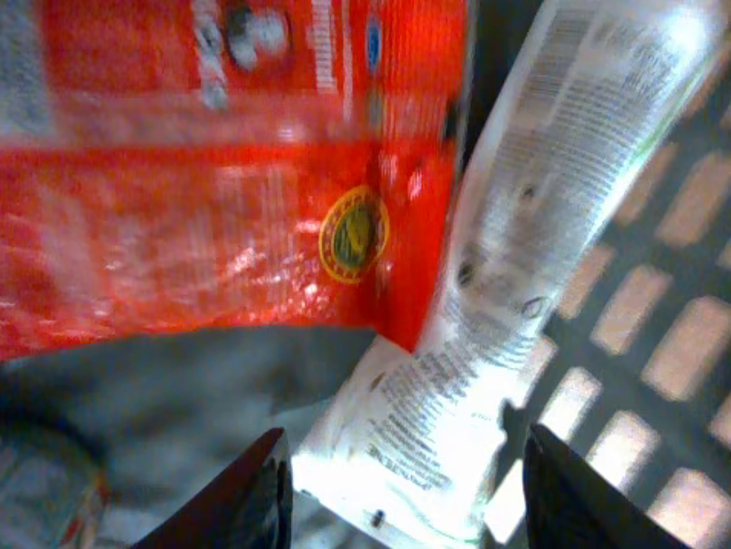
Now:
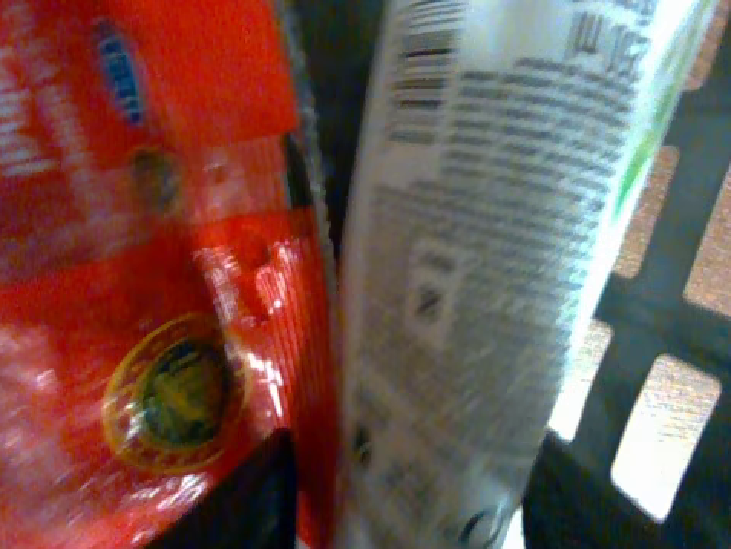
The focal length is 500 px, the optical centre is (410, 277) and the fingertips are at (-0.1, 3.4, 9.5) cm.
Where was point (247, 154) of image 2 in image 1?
[426, 102]
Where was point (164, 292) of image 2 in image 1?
[361, 172]
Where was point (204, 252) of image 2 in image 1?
[387, 154]
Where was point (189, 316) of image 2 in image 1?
[367, 189]
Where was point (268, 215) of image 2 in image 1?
[428, 140]
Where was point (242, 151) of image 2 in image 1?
[424, 100]
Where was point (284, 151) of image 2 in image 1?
[447, 105]
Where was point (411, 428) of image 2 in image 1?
[503, 257]
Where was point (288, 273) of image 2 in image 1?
[429, 178]
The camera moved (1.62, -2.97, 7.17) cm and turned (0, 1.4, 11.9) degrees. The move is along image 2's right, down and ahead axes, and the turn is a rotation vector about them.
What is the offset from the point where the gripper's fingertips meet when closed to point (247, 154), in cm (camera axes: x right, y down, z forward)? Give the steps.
Same point in image 1: (426, 102)
Lens distortion: small
Corrected for the turn = (426, 102) rotated by (0, -1.4, -11.9) degrees = (377, 104)
Disparity in x = 377 - 247 = 130 px
Pixels from centre = 377 - 410 = -33 px
Depth = (focal length * move right - pixels from centre * move ahead) / disparity = (500 * 1.62 - (-33) * 7.17) / 130 = (810 - (-236.61)) / 130 = 1046.61 / 130 = 8.1 cm
Right of the camera = (x - centre x) * depth / focal length = (247 - 410) * 8.1 / 500 = -2.6 cm
Down from the camera = (y - centre y) * depth / focal length = (154 - 277) * 8.1 / 500 = -2.0 cm
Offset = (right, down, depth) - fingertips = (-2.6, -2.0, 8.1) - (-0.1, 3.4, 9.5) = (-2.5, -5.4, -1.4) cm
Is that point where the fingertips would close? no
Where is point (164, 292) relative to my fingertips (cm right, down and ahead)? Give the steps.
Same point in image 1: (361, 172)
Lens distortion: small
Corrected for the turn = (361, 172) rotated by (0, -1.4, -11.9) degrees = (328, 185)
Disparity in x = 328 - 164 = 164 px
Pixels from centre = 328 - 410 = -82 px
Depth = (focal length * move right - pixels from centre * move ahead) / disparity = (500 * 1.62 - (-82) * 7.17) / 164 = (810 - (-587.94)) / 164 = 1397.94 / 164 = 8.5 cm
Right of the camera = (x - centre x) * depth / focal length = (164 - 410) * 8.5 / 500 = -4.2 cm
Down from the camera = (y - centre y) * depth / focal length = (292 - 277) * 8.5 / 500 = 0.3 cm
Offset = (right, down, depth) - fingertips = (-4.2, 0.3, 8.5) - (-0.1, 3.4, 9.5) = (-4.1, -3.1, -1.0) cm
Is that point where the fingertips would close? no
